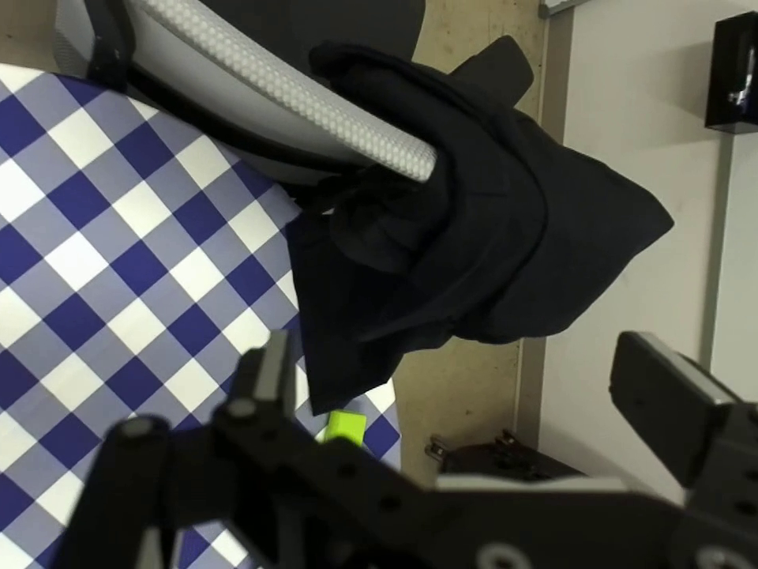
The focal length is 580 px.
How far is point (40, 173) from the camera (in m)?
0.563
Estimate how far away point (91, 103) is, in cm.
57.6
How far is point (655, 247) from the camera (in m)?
1.341
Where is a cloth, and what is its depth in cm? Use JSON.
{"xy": [474, 255], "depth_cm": 32.4}
